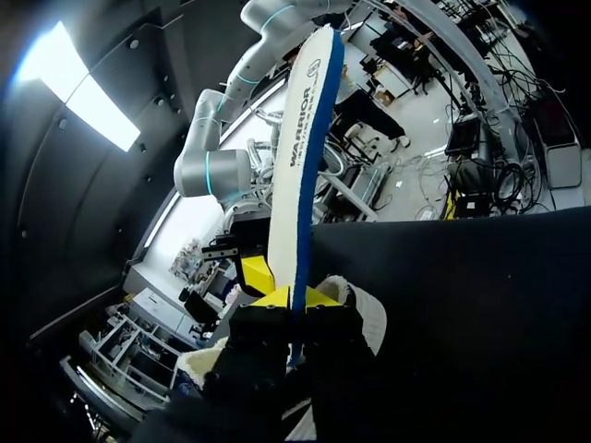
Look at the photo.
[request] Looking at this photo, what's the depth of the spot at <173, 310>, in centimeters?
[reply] It's roughly 323.3 cm from the lens.
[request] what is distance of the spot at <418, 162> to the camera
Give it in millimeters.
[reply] About 1473 mm from the camera.
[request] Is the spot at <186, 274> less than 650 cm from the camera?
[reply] Yes
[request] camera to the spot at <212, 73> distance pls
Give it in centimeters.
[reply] Its depth is about 261.4 cm.
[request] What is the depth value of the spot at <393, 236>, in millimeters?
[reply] About 194 mm from the camera.
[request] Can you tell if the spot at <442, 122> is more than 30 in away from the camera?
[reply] Yes
